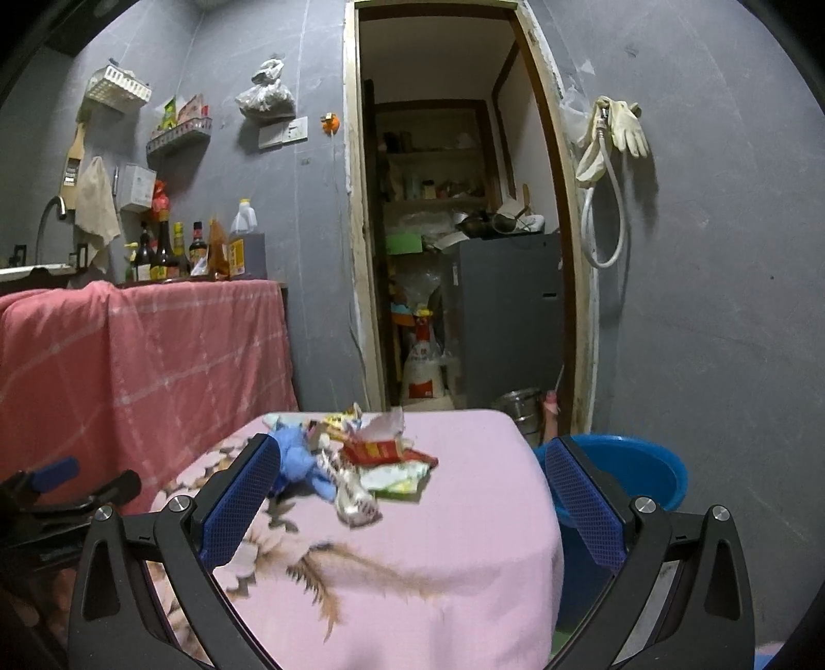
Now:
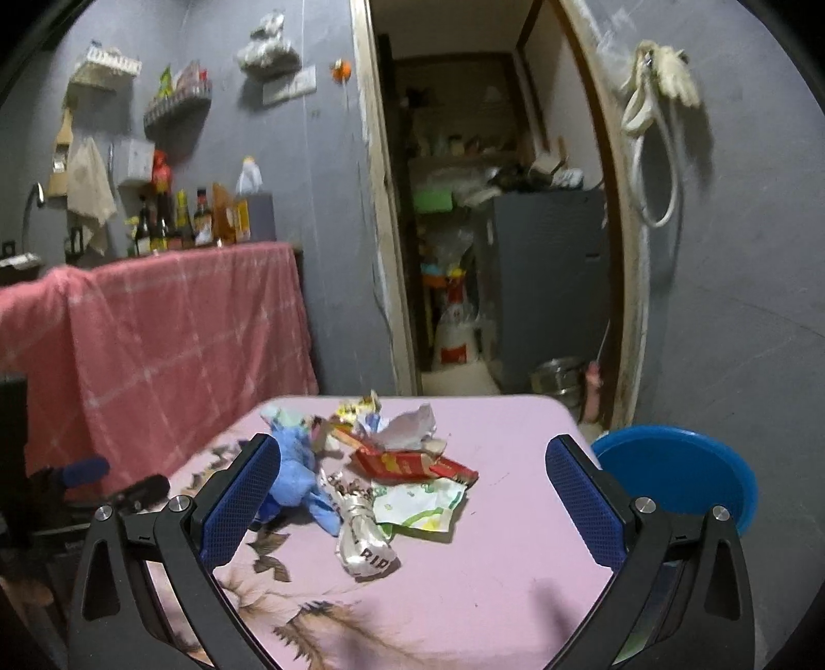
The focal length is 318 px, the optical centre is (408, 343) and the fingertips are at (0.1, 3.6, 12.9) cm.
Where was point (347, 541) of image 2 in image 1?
[344, 497]
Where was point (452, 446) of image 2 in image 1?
[418, 444]
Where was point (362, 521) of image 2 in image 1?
[354, 483]
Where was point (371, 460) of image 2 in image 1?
[357, 449]
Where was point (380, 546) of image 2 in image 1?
[368, 498]
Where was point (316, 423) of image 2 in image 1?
[312, 425]
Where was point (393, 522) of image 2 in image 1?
[376, 489]
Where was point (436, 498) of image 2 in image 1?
[407, 472]
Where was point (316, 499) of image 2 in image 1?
[317, 474]
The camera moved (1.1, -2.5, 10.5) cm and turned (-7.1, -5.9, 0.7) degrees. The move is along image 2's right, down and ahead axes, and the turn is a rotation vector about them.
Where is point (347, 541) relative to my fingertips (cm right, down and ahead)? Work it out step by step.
Match in image 1: (344, 497)
Lens distortion: too large to triangulate
Depth ≈ 18.3 cm
Right of the camera ≈ -4.2 cm
Down from the camera ≈ 13.6 cm
From the fingertips = (right, down, depth) − fingertips = (-4.2, 13.6, 18.3) − (0.1, 3.6, 12.9) = (-4.3, 10.0, 5.4) cm
Between the fingers? no
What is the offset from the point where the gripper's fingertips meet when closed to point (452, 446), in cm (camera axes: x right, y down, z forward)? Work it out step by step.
Match in image 1: (418, 444)
Lens distortion: small
Without the rotation = (418, 444) rotated by (7.1, 5.9, -0.7) degrees = (451, 402)
Shift in y = 402 − 446 = -44 px
Pixels from centre = 402 − 343 = 59 px
Depth = (focal length × move down − pixels from centre × move ahead) / shift = (318 × (-2.5) − 59 × 10.5) / (-44) = (-795 − 619.5) / (-44) = -1414.5 / (-44) = 32.1 cm
Right of the camera ≈ 4.7 cm
Down from the camera ≈ 10.8 cm
From the fingertips = (right, down, depth) − fingertips = (4.7, 10.8, 32.1) − (0.1, 3.6, 12.9) = (4.6, 7.2, 19.2) cm
Between the fingers? no
